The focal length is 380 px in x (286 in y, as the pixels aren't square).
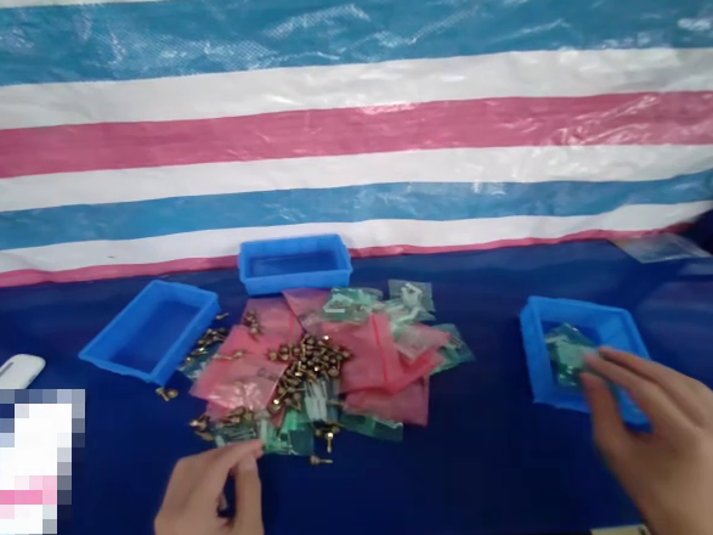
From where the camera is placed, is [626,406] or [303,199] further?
[303,199]

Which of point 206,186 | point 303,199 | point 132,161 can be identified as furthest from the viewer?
point 303,199

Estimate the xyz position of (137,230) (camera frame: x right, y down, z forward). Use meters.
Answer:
(-0.300, -0.067, 0.477)

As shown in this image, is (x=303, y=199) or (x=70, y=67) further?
(x=303, y=199)

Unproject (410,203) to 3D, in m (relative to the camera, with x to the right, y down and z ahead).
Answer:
(0.072, -0.118, 0.546)

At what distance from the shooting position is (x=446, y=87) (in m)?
0.421

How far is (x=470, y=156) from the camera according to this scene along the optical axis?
496 millimetres

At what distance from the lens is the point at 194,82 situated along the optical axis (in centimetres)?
34.1

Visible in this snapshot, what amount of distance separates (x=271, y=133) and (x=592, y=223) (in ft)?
1.636

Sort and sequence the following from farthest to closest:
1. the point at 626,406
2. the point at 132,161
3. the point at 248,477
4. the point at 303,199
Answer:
the point at 303,199
the point at 132,161
the point at 626,406
the point at 248,477

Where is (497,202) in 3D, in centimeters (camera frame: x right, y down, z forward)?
(18.3, -11.5, 54.7)

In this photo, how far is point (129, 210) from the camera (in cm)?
45.0

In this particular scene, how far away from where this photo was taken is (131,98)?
0.339 metres

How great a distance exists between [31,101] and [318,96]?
0.294 meters

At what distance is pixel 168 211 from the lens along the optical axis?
468 millimetres

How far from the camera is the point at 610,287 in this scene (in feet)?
2.579

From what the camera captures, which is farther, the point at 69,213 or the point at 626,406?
the point at 69,213

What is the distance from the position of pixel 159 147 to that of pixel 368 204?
0.944 feet

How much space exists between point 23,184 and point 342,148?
1.293ft

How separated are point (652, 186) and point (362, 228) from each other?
1.267ft

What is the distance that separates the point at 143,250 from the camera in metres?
0.505

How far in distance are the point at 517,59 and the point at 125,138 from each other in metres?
0.430

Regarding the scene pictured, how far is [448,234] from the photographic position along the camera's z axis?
1.981ft
